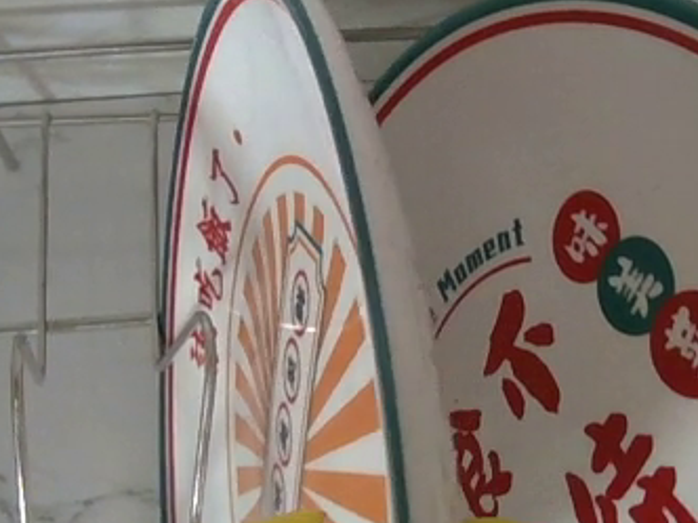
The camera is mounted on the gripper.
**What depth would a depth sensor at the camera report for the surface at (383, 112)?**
I'd estimate 18.6 cm.

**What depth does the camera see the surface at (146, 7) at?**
Roughly 22.6 cm from the viewpoint.

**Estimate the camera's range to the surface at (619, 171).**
About 13.6 cm.

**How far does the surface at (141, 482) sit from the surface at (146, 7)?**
Straight line: 13.2 cm.

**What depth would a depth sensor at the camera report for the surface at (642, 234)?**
Looks like 13.4 cm.

